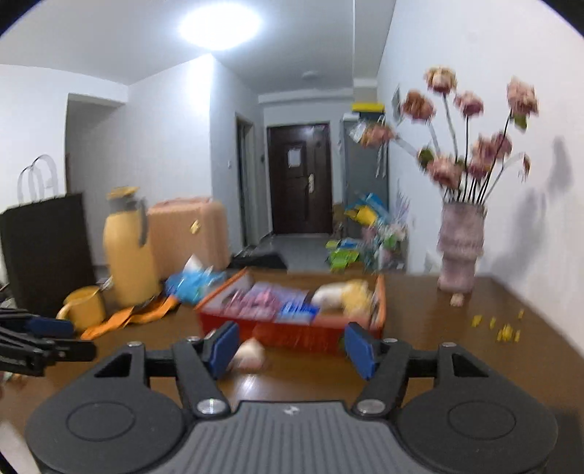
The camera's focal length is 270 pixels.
Depth reading at the spot at pixel x=239, y=120? Round it.
Answer:
about 3.5m
what's the real distance the spot at pixel x=244, y=79 to the spot at pixel x=514, y=218
Round it.
Answer:
about 4.1m
Give the 3D distance separating the spot at pixel x=288, y=140 and the spot at pixel x=292, y=299. Round it.
Answer:
about 4.7m
Compare the depth of the spot at pixel x=288, y=140 and the spot at pixel x=514, y=218. Which is farther?
Answer:
the spot at pixel x=288, y=140
closest to cam between the spot at pixel x=244, y=79 and the spot at pixel x=160, y=167?
Answer:
the spot at pixel x=160, y=167
